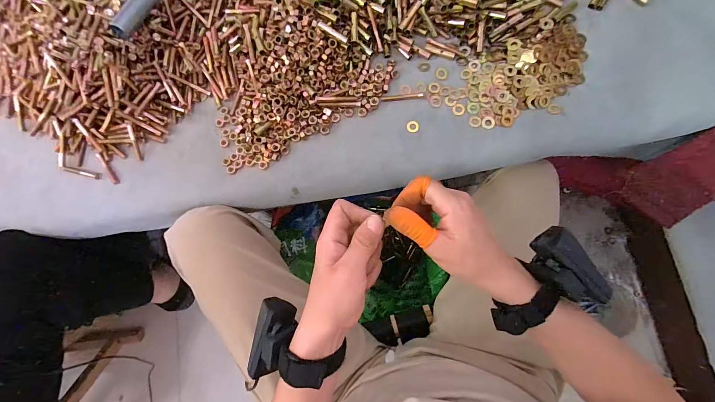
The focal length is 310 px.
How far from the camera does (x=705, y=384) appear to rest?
2.011ft

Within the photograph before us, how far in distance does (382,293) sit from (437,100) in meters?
0.36

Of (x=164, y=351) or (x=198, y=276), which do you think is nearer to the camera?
(x=198, y=276)

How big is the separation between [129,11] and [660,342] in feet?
3.83

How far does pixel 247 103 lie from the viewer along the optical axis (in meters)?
0.44

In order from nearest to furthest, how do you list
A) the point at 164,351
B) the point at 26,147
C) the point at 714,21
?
the point at 714,21 → the point at 26,147 → the point at 164,351

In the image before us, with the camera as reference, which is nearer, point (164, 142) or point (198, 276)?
point (198, 276)

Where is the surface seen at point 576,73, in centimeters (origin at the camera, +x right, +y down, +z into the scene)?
(28.8, -16.7, 40.6)

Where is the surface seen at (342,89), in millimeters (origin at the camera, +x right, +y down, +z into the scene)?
(-21, -155, 432)

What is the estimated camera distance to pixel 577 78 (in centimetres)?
40.6

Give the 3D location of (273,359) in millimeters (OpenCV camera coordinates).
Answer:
(-76, 144, 282)

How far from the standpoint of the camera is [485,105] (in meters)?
0.41

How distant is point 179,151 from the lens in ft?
1.47

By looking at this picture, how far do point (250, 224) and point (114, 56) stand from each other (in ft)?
0.95

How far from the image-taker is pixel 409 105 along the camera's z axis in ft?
1.39

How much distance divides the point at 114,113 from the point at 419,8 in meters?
0.45

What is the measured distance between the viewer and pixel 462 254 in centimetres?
26.5

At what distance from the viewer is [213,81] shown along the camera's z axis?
0.45m

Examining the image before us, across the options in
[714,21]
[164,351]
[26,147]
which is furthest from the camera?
[164,351]

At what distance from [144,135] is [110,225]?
14.3 cm

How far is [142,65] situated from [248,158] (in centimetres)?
19.8

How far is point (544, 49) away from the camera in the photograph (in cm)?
41.0
